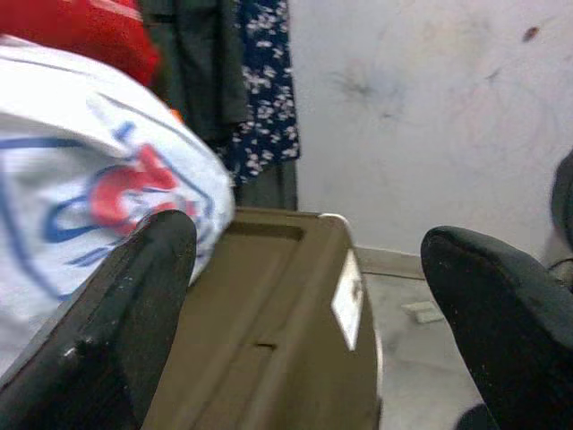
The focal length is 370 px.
**Tell me how far into the scene pixel (346, 307) sits, measured from the camera.
a) 33.1 cm b) 18.2 cm**
a

**Depth estimate for pixel (133, 288), please.
a) 6.4 cm b) 9.8 cm c) 22.9 cm d) 15.0 cm**
a

**Range to pixel (482, 330)?
a) 7.5 cm b) 3.5 cm**
a

**Pixel (145, 275) closer than pixel (333, 305)?
a) Yes b) No**
a

